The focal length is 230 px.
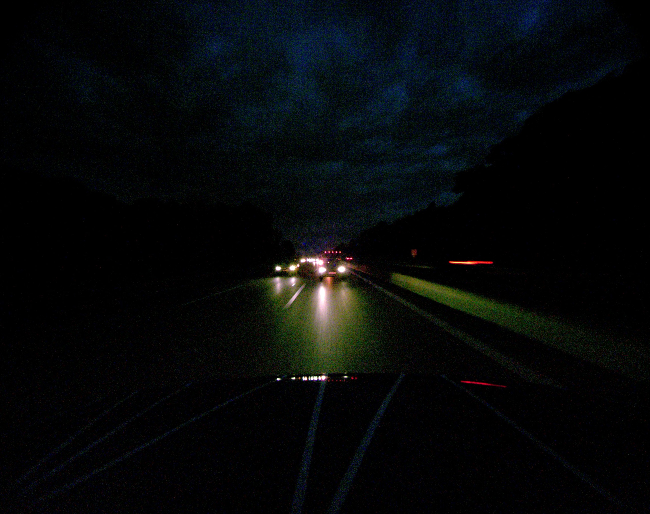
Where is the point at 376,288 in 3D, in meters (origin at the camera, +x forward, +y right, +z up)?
(11.48, 2.52, -1.44)

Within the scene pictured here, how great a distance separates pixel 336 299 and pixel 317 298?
0.81 meters

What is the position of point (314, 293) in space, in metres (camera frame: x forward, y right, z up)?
(10.72, -0.56, -1.56)

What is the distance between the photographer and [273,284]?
47.6 feet

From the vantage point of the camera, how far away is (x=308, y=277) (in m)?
19.1

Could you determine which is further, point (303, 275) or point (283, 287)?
point (303, 275)

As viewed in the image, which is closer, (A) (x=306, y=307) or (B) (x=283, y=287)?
(A) (x=306, y=307)

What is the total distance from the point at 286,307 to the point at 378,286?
19.5 ft

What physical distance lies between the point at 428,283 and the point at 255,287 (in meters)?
9.31

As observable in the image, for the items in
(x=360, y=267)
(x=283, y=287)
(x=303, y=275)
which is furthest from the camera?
(x=360, y=267)

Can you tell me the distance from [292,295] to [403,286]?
5.09 metres

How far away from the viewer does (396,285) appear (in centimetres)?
1148

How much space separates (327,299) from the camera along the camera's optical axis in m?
8.86

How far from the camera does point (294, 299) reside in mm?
9304

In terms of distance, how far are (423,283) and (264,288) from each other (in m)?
8.40

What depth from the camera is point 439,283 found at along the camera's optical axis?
23.8ft

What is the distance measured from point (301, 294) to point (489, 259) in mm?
13076

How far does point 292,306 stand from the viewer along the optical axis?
25.7ft

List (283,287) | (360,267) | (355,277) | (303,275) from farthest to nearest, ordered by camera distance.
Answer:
1. (360,267)
2. (303,275)
3. (355,277)
4. (283,287)

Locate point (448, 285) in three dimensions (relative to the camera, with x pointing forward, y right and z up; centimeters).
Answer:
(676, 363, -76)

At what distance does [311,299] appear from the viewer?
9070mm

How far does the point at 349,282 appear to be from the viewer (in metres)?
14.3
